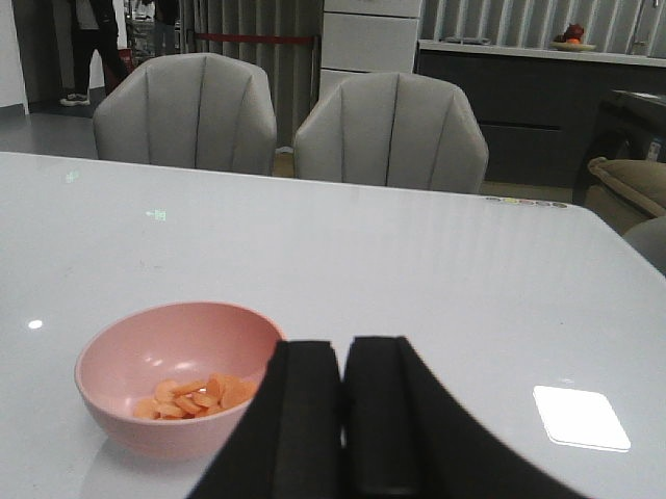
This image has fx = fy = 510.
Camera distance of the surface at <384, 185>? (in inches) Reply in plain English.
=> The z-distance from the camera to the surface at <384, 185> is 54.4 inches.
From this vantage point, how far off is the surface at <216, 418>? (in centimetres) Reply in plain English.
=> The surface at <216, 418> lies at roughly 29.3 centimetres from the camera.
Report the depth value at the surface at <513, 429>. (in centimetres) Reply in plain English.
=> Measured from the camera, the surface at <513, 429> is 38.5 centimetres away.
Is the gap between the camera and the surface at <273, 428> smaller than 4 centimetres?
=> Nope.
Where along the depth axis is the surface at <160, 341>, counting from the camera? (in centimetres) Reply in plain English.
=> The camera is separated from the surface at <160, 341> by 39.6 centimetres.
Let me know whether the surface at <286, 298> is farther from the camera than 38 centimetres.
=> Yep.
